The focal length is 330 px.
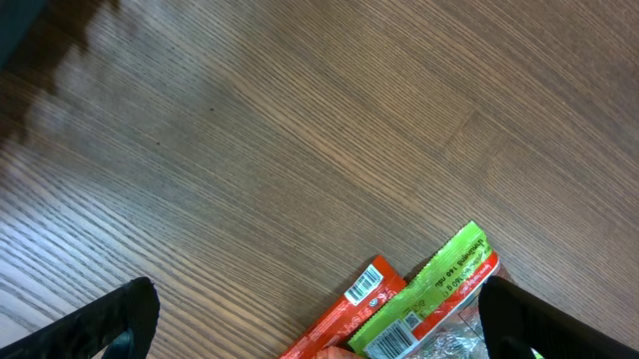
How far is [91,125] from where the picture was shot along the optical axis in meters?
0.229

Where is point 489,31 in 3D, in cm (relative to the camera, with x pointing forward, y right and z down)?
(24.9, 13.1, -11.6)

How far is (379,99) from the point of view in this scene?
0.811 feet

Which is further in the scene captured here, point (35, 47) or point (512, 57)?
point (512, 57)

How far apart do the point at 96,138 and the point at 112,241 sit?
0.254ft

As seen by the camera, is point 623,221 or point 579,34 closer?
point 579,34

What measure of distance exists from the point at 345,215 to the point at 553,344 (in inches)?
7.59

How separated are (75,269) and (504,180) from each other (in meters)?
0.345

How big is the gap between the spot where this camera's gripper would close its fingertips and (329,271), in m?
0.171

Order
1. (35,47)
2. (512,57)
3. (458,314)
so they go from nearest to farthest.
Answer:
(35,47)
(512,57)
(458,314)

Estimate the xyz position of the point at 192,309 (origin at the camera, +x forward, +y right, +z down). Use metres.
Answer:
(0.255, -0.102, 0.102)

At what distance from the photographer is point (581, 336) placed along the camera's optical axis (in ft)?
0.200

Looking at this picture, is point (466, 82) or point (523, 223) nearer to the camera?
point (466, 82)

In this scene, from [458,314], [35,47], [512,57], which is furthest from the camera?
[458,314]

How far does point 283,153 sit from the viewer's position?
0.804 feet

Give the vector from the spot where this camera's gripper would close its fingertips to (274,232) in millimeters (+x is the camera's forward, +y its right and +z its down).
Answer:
(157, -36, 7)

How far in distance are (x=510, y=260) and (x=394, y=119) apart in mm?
160

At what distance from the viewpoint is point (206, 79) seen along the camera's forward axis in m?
0.233

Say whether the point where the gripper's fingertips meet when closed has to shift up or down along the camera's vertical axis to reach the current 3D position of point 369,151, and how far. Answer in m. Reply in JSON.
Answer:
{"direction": "up", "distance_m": 0.057}

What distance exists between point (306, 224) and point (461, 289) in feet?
0.451

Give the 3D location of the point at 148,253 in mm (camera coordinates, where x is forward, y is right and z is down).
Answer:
(245, -132, 56)

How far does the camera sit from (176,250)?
247mm

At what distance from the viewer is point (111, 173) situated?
0.234 m

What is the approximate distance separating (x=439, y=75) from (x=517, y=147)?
0.292ft

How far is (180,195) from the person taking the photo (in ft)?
0.792

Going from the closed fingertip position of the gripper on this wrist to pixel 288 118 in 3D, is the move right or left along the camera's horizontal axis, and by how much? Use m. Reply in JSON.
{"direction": "left", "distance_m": 0.024}

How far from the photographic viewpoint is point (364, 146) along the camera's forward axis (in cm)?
25.1
